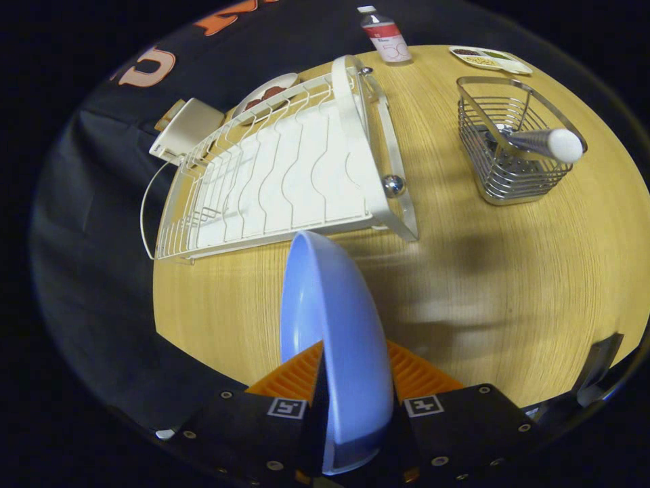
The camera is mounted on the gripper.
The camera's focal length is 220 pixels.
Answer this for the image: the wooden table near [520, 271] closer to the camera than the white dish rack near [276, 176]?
Yes
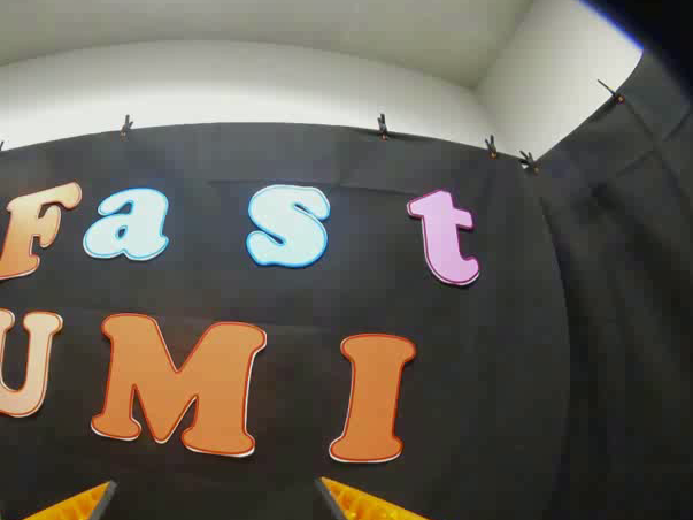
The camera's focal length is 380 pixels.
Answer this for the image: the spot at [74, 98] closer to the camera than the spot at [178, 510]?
No
